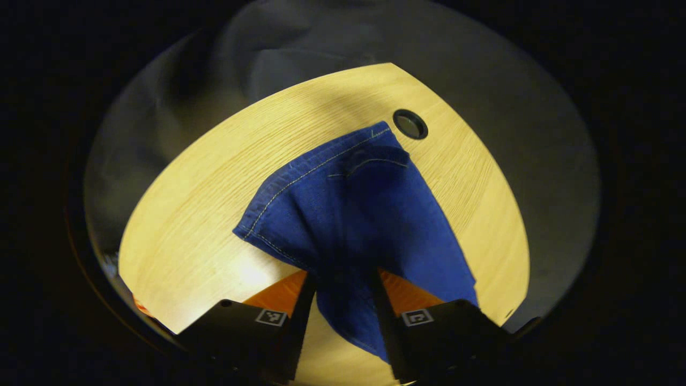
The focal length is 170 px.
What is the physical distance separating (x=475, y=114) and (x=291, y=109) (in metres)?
0.315

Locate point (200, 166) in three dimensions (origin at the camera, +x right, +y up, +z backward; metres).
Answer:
(-0.151, 0.036, -0.134)

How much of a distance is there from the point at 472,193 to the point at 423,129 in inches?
5.60

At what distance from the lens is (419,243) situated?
0.168m

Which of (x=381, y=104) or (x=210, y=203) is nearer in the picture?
(x=210, y=203)

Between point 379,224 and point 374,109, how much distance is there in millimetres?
171

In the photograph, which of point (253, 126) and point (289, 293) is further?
point (253, 126)

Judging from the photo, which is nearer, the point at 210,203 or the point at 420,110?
the point at 210,203

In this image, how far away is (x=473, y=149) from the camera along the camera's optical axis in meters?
0.247

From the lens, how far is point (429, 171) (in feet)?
0.665

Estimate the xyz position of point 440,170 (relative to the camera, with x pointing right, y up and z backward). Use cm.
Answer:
(13.7, 4.0, -20.9)

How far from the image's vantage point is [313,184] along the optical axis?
156mm

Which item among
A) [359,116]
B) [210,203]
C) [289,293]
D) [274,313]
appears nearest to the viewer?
[274,313]

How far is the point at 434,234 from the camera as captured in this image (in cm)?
17.4

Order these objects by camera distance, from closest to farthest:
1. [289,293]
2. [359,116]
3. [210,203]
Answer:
[289,293] → [210,203] → [359,116]

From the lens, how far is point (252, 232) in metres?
0.131

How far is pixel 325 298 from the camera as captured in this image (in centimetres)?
12.9

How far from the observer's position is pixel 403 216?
17.1 centimetres

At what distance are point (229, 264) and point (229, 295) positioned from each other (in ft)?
0.128

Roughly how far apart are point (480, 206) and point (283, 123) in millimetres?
324

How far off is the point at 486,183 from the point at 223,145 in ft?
1.356

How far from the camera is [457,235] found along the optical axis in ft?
0.641

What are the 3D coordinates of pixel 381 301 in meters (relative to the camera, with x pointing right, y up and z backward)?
(0.025, -0.075, -0.086)
